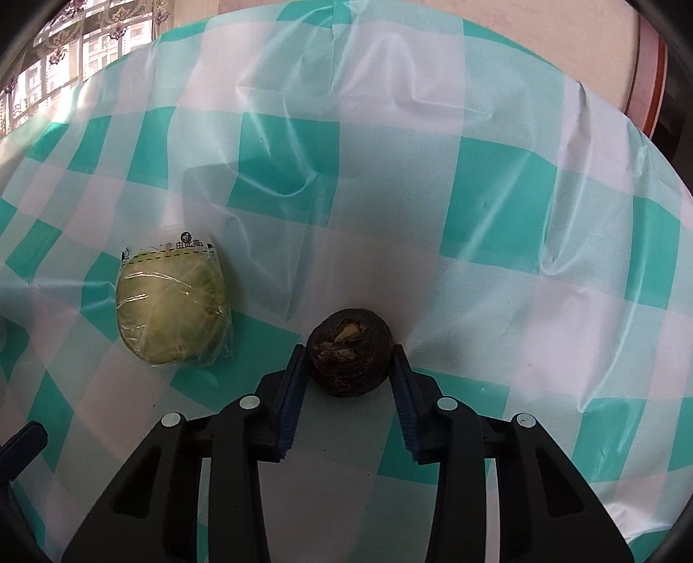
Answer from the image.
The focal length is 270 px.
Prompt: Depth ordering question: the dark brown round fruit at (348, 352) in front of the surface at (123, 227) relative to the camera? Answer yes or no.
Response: Yes.

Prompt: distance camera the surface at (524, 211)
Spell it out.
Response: Ten centimetres.

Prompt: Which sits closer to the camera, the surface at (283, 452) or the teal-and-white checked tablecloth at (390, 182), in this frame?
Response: The surface at (283, 452).

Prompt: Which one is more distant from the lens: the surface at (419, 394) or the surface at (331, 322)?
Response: The surface at (331, 322).

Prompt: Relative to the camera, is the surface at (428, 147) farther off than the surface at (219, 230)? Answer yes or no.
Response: No.

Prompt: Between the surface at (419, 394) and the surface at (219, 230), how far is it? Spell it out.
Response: Thirteen centimetres.

